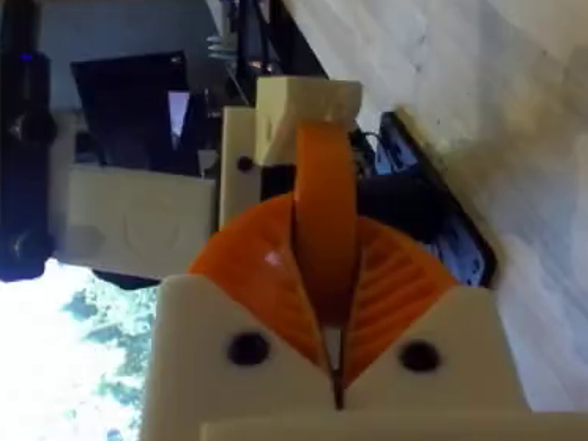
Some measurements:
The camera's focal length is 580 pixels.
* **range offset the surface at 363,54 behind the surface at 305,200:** 41cm
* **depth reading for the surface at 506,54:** 35cm
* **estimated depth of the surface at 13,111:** 32cm
